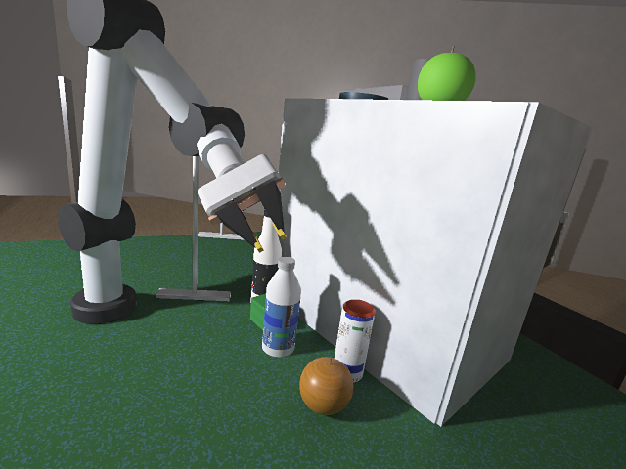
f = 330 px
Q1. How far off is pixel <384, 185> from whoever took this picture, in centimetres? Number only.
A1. 51.2

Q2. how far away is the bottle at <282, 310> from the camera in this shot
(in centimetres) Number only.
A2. 56.6

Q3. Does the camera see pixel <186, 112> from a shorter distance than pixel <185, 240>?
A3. yep

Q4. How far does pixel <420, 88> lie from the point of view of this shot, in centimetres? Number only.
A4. 50.4

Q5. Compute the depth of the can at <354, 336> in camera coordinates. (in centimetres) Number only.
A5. 52.1

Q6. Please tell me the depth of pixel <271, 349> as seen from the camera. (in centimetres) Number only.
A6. 59.3

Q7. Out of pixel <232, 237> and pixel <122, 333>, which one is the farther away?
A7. pixel <232, 237>

